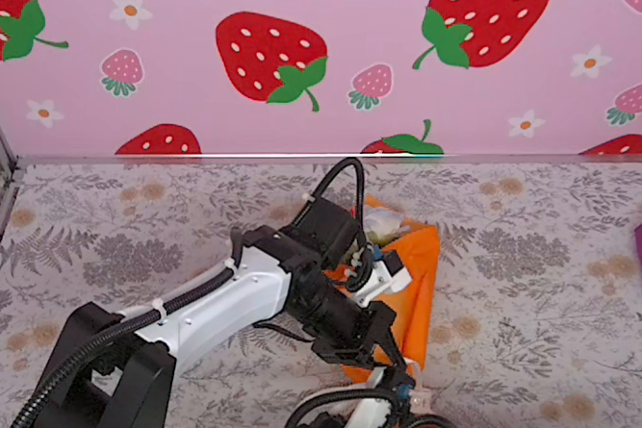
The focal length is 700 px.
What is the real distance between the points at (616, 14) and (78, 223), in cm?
90.6
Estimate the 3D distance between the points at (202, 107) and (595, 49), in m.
0.644
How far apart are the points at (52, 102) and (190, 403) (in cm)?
57.2
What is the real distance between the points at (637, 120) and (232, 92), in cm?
70.3
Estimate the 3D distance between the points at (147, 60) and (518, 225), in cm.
65.9
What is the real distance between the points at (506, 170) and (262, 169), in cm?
42.9
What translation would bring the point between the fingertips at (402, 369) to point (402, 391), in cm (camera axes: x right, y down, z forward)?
-1.5, 0.2, -10.4
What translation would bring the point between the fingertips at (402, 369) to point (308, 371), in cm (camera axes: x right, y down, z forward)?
-11.3, 2.9, 13.2
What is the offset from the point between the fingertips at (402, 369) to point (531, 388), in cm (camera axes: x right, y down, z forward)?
19.4, 4.9, 11.8
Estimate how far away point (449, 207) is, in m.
1.177
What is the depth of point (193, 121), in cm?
122.4
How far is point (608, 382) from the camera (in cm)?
97.1
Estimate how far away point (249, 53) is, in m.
1.110
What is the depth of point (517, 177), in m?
1.224
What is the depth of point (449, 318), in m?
1.038
